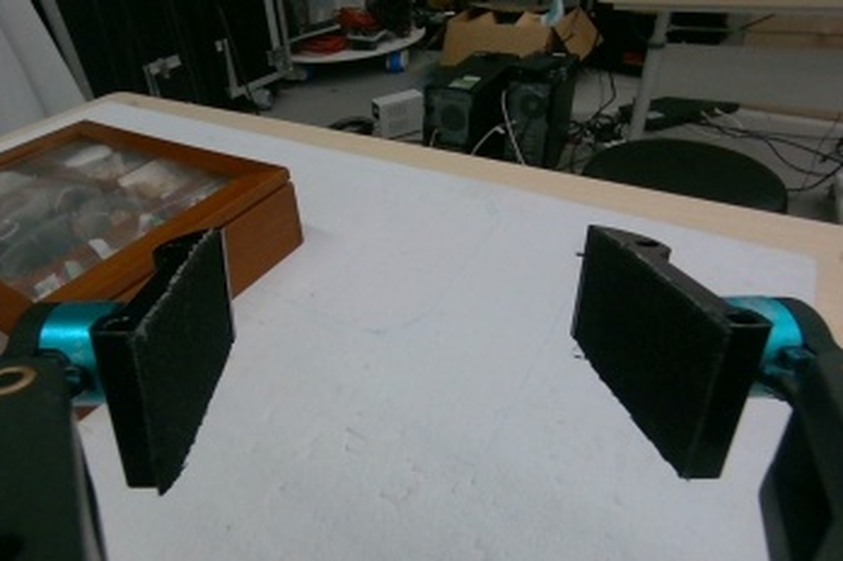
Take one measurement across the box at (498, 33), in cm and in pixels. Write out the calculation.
True size ≈ 68.7 cm
Edge pixels: (444, 36), (594, 30)
Size in the image = √((594 - 444)² + (36 - 30)²) = 150 px
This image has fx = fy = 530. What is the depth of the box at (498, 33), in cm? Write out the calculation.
Depth = focal length × true size / size in the image = 530 × 68.7 / 150 = 242.7 cm
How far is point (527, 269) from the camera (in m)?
0.35
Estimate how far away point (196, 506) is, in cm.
23.9
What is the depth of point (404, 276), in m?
0.36
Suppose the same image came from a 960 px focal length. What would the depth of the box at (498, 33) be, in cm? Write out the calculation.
Depth = focal length × true size / size in the image = 960 × 68.7 / 150 = 439.7 cm
